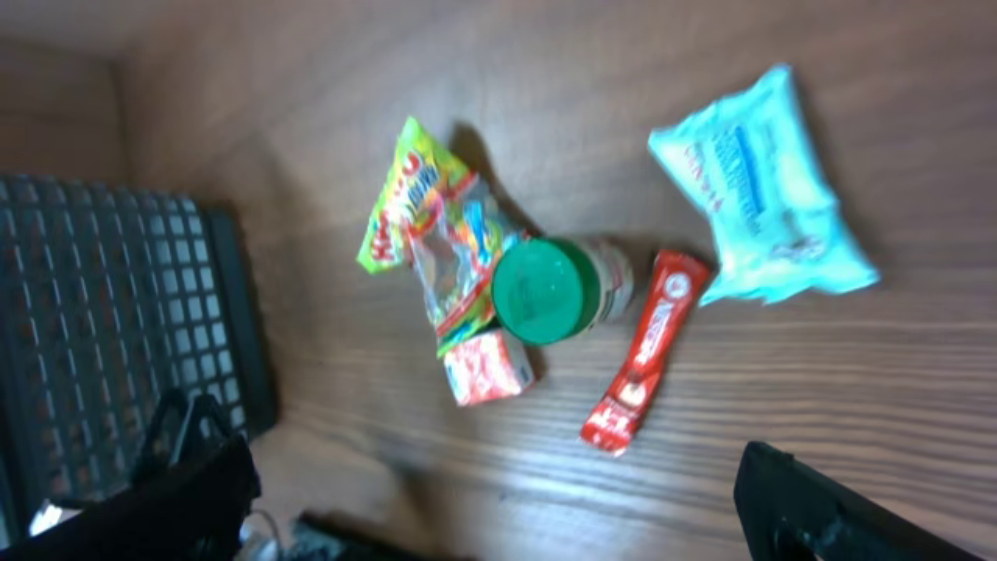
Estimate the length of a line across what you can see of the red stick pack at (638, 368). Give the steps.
True size: about 14.8 cm
Endpoints: (603, 449), (687, 256)
Apparent size = sqrt((687 - 603)^2 + (449 - 256)^2) = 210 px
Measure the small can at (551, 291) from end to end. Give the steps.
True size: about 9.7 cm
Endpoints: (492, 293), (631, 289)
Apparent size = sqrt((631 - 492)^2 + (293 - 289)^2) = 139 px
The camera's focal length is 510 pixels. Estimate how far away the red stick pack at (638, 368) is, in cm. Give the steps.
Depth = focal length * true size / apparent size = 510 * 14.8 / 210 = 35.9 cm
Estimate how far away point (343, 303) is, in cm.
55.8
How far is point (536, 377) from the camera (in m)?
0.416
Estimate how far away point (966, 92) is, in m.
0.248
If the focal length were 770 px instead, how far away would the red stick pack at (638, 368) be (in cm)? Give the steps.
Depth = focal length * true size / apparent size = 770 * 14.8 / 210 = 54.3 cm
